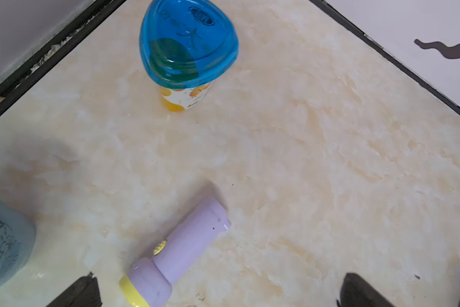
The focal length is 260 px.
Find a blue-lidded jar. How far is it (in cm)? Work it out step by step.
Location: (188, 42)
Edge pixels: (151, 79), (216, 6)
Size in the image = sqrt((216 - 151)**2 + (79 - 6)**2) = 98 px
Physical size ~ 9.4 cm
Distance = focal length * physical size / size in the image = 260 * 9.4 / 98 = 24.9 cm
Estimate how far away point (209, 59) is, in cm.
24.0
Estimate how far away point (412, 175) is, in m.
0.383
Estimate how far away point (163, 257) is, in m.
0.247
